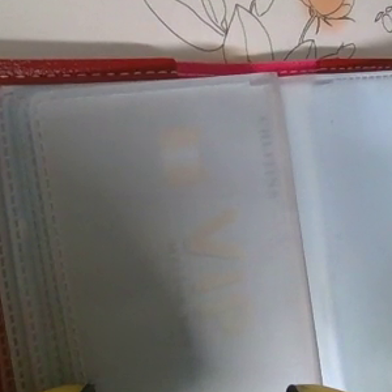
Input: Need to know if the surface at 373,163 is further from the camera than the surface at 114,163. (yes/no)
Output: yes
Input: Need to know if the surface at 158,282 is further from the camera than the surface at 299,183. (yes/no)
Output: no
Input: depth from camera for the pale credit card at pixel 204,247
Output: around 106 mm
